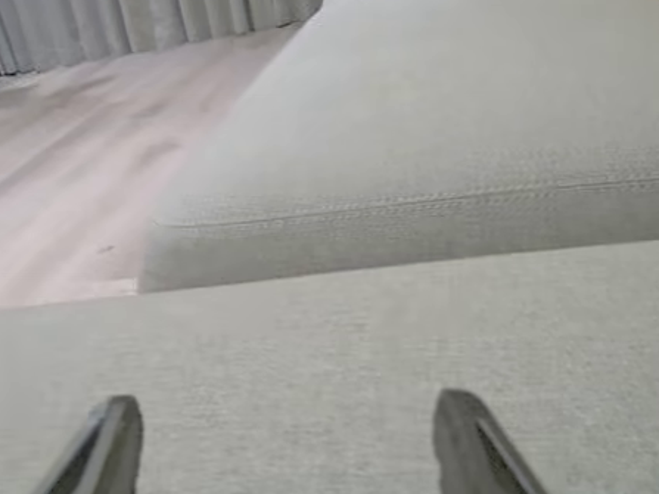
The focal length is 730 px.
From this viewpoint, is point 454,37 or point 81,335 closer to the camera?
point 81,335

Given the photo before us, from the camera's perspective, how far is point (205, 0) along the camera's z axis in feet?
11.830

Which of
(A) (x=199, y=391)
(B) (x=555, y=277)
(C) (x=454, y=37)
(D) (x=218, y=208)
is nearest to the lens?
(A) (x=199, y=391)

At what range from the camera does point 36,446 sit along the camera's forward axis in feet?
0.829

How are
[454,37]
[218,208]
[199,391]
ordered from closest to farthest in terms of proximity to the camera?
[199,391] < [218,208] < [454,37]

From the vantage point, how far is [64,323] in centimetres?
36.2

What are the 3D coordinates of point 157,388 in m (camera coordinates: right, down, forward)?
(-0.068, 0.055, 0.278)

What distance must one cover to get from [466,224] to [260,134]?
234 mm

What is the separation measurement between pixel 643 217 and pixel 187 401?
370 mm

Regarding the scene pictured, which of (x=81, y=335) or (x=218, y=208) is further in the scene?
(x=218, y=208)

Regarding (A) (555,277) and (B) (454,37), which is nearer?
(A) (555,277)

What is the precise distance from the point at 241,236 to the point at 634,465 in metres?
0.398

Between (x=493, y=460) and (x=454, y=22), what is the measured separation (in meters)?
0.877

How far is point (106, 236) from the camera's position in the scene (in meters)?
1.528

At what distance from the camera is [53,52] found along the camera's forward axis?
3773mm

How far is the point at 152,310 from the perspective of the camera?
1.193 feet

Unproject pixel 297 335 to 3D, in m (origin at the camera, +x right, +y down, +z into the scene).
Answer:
(-0.014, 0.037, 0.305)

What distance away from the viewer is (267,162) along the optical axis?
0.618m

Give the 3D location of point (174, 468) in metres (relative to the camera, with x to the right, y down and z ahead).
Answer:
(-0.051, 0.072, 0.228)

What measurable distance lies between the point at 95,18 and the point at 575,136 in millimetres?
3560

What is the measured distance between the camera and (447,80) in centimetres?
68.3

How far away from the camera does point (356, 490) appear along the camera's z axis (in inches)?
8.18

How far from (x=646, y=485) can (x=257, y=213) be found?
410 millimetres
